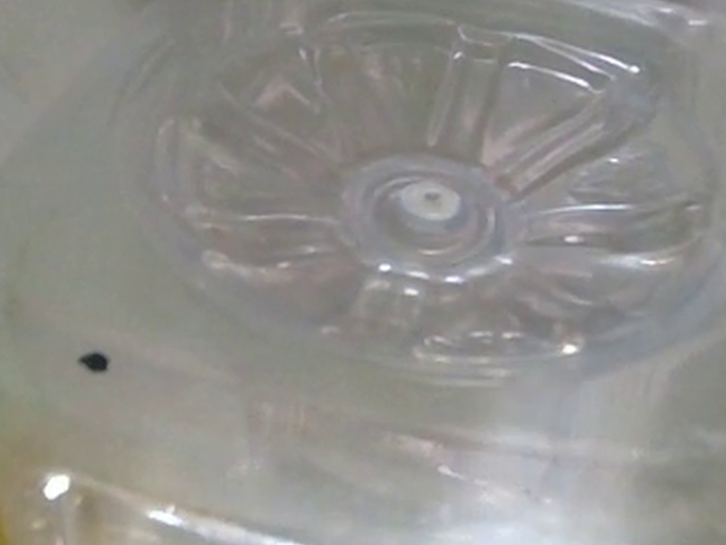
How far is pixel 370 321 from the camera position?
0.111m

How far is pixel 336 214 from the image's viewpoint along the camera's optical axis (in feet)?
0.352

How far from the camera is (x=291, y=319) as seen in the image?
4.38 inches

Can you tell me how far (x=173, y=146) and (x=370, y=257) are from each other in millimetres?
27

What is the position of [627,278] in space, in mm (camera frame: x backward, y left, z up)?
(-106, -31, -1)

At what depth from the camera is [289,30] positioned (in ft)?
0.319

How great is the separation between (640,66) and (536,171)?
0.054 feet

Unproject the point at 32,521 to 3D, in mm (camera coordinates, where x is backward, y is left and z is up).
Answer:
(-75, 27, -20)

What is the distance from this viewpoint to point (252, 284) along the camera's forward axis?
111mm

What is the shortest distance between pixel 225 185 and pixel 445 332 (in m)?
0.032

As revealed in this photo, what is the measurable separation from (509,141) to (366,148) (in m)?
0.016

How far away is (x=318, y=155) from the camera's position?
0.104 metres

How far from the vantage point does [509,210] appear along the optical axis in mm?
104

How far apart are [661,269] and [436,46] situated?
0.037 meters

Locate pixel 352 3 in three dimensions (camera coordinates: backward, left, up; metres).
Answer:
(-0.094, 0.001, 0.029)

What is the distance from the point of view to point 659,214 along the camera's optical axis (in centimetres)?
10.2

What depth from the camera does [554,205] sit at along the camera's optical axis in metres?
0.104
